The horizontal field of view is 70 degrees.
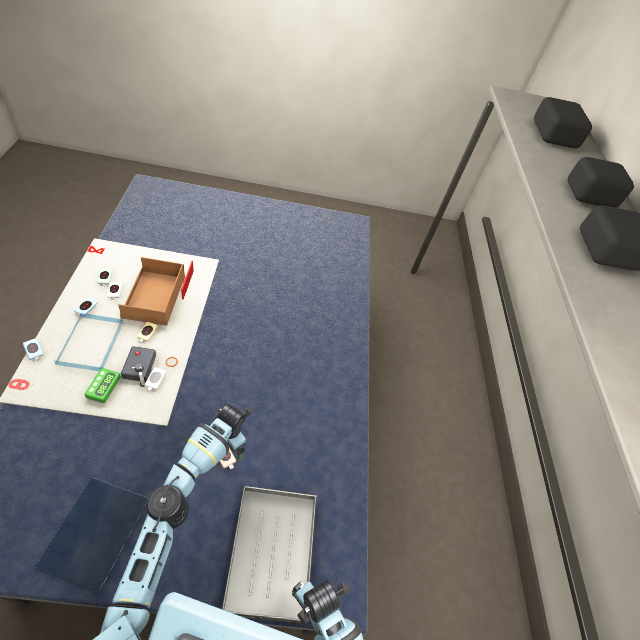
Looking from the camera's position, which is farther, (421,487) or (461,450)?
(461,450)

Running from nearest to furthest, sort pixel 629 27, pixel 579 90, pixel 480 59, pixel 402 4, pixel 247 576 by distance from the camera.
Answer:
pixel 247 576 → pixel 629 27 → pixel 579 90 → pixel 402 4 → pixel 480 59

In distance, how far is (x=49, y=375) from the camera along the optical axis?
178.1 centimetres

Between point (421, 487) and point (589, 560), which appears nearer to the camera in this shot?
point (589, 560)

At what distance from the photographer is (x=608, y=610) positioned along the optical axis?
69.56 inches

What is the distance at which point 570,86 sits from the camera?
264.3 cm

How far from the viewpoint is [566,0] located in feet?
9.209

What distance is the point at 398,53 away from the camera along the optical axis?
3106 millimetres

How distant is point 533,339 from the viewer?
2.597 meters

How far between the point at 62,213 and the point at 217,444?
283.6 centimetres

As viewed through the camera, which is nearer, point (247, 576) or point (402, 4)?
point (247, 576)

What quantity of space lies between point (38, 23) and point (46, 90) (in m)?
0.482

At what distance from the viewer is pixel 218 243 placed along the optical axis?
239.8 centimetres

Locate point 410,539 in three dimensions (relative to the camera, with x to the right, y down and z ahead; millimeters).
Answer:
(466, 1129, 2345)

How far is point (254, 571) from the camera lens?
1472 mm

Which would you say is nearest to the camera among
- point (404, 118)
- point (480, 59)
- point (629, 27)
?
point (629, 27)

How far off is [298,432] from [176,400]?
0.501m

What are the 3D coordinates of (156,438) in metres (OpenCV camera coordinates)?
(-0.611, 0.443, 1.704)

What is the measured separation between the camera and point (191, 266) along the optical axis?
2008 millimetres

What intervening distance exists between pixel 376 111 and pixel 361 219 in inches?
47.41

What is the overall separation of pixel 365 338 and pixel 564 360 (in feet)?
3.359

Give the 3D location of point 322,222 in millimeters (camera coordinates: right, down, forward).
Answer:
(15, -566, 2647)

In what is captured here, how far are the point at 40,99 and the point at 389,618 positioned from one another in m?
4.228
